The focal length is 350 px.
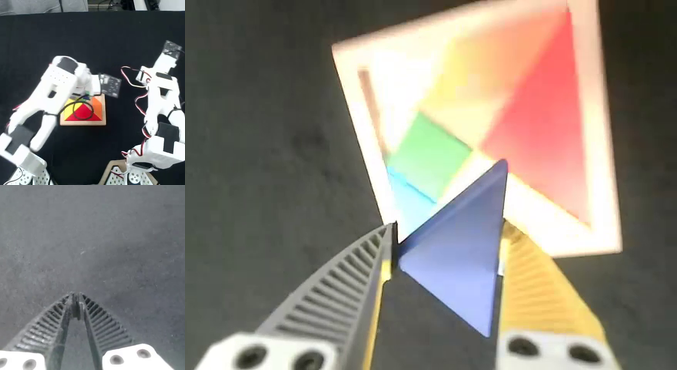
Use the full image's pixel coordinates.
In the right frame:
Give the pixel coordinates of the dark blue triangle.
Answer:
(458, 263)

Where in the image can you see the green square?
[429, 154]

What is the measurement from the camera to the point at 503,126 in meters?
0.166

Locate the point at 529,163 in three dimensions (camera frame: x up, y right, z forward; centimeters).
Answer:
(0.9, 5.1, 16.8)

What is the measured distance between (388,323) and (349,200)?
0.301 feet

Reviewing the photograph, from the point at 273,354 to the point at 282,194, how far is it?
161mm

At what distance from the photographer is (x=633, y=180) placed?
165 millimetres

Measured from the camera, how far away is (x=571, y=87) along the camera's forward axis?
0.501 ft

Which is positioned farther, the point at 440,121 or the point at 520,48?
the point at 440,121

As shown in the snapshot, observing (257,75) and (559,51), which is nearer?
(559,51)

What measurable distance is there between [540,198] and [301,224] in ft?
0.475

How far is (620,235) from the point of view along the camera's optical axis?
176 mm

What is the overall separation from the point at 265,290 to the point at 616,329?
229mm

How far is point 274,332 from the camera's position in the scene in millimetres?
78

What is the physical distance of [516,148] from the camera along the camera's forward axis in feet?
0.550

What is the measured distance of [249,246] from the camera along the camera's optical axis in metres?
0.241

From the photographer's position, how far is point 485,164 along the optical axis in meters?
0.175

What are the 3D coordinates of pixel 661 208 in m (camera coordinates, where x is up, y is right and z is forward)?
(-0.013, 0.113, 0.167)

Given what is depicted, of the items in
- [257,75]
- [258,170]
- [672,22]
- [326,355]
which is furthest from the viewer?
[258,170]
